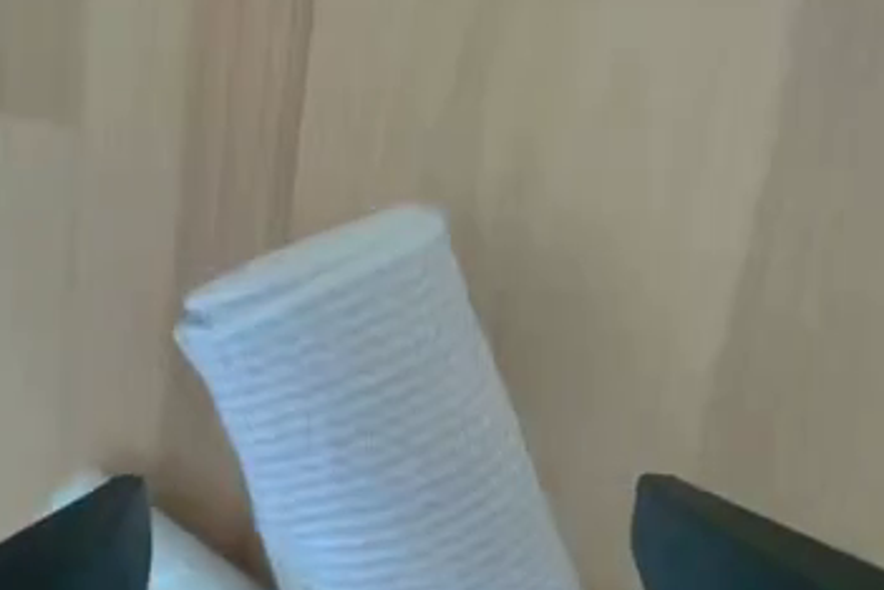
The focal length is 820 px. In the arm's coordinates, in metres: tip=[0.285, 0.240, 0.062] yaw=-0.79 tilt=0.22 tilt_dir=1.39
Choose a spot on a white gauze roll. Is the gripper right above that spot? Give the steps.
White gauze roll: at (331, 341)
Where the gripper would land: (417, 460)
Gap right in the picture ~ -0.014 m
Gap up in the picture ~ 0.020 m
Picture right, in the arm's axes = (cos(yaw), sin(yaw)) = (cos(-0.79), sin(-0.79)) = (0.704, -0.710)
Picture up, in the arm's axes = (-sin(yaw), cos(yaw)) = (0.710, 0.704)
Move = gap right * picture right + gap up * picture up = -0.014 * (0.704, -0.710) + 0.020 * (0.710, 0.704) = (0.004, 0.024) m
Goal = tip + move = (0.285, 0.240) + (0.004, 0.024) = (0.289, 0.264) m
Length of the move = sqrt(0.004**2 + 0.024**2) = 0.024 m
Lined up (within 0.02 m)? 0.024 >= 0.02, so no
